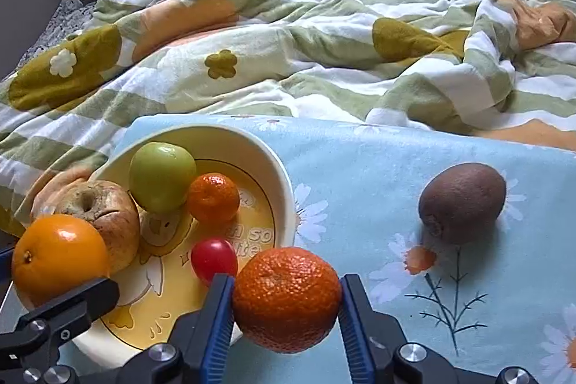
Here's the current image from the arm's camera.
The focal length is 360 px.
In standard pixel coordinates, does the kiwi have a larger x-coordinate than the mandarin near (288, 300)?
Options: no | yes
yes
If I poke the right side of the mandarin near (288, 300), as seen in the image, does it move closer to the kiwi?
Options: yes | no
no
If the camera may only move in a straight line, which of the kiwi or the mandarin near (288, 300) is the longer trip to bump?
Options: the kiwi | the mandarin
the kiwi
